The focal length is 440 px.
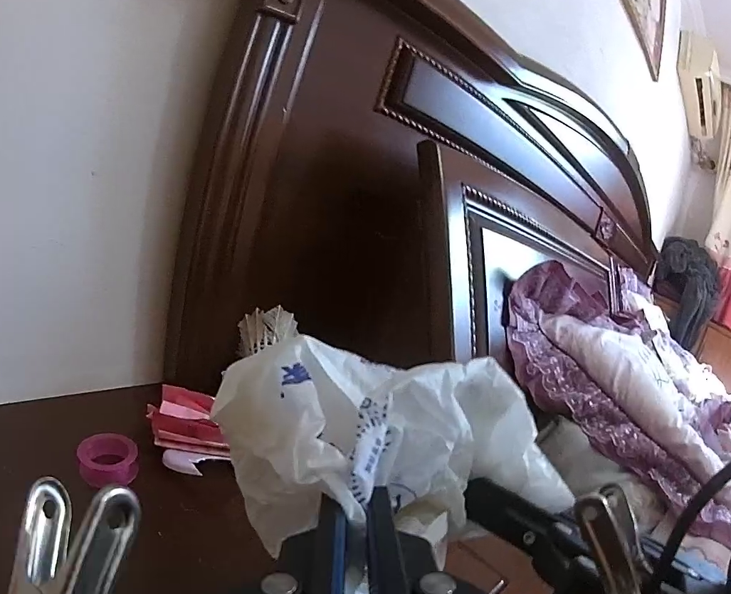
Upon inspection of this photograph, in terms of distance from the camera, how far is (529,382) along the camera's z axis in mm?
464

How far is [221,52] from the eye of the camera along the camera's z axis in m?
0.327

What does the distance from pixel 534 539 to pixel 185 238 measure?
339 mm

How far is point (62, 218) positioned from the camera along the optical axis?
0.282 meters

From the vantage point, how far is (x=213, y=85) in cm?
33.1

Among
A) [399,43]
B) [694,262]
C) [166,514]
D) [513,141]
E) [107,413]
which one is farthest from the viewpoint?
[694,262]

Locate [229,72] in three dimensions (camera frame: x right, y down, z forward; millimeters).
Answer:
(-108, -192, 318)

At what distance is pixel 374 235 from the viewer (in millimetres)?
483

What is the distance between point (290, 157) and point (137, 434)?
0.271 meters

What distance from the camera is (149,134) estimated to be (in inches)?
12.30

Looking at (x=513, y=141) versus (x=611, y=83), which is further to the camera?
(x=611, y=83)

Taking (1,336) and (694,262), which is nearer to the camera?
(1,336)

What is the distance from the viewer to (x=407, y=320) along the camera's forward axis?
48.0cm

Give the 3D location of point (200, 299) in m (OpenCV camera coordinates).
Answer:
(-0.141, -0.001, 0.358)

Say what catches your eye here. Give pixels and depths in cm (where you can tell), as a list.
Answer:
- crumpled white plastic bag (367, 420): 12.3 cm
- pink paper packet (186, 422): 27.6 cm
- pink ring (107, 459)

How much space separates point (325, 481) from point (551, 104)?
29.57 inches

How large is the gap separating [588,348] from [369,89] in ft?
1.268

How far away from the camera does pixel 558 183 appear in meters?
0.773
